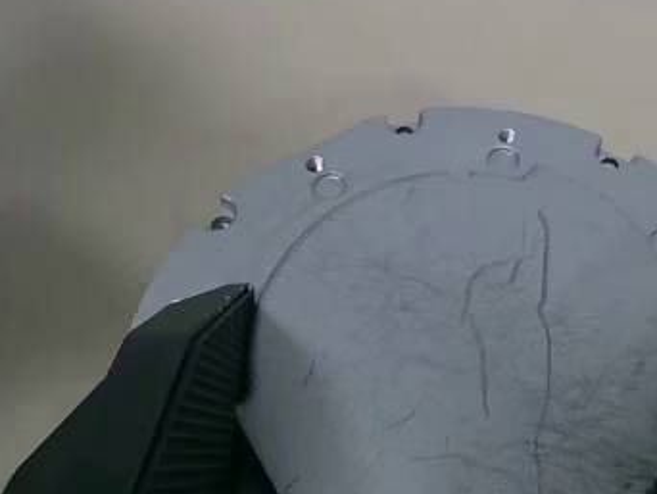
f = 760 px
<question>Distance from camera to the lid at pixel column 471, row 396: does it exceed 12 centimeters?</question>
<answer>No.</answer>
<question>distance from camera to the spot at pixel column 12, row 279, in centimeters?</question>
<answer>It's 13.6 centimeters away.</answer>
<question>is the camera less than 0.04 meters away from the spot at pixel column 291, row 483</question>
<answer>No.</answer>
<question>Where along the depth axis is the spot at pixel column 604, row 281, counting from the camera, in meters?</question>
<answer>The camera is 0.095 meters from the spot at pixel column 604, row 281.</answer>
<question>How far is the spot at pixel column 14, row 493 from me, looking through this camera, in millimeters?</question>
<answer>Maybe 64 millimeters.</answer>
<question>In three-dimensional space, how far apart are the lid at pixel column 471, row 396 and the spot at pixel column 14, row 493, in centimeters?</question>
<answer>That's roughly 4.9 centimeters.</answer>
